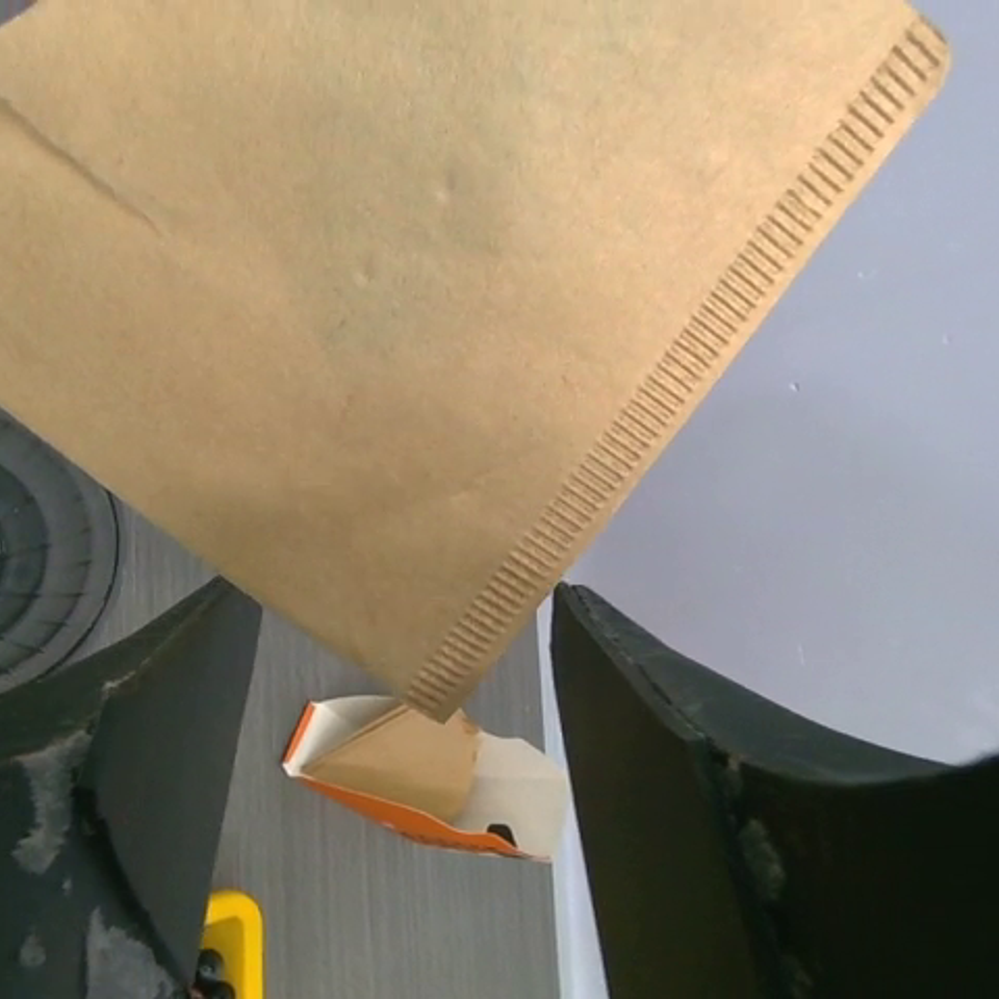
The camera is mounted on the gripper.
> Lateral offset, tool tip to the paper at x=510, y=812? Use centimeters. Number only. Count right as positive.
+6.4
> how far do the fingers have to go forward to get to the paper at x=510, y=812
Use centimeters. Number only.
10.1
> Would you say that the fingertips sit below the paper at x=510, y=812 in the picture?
no
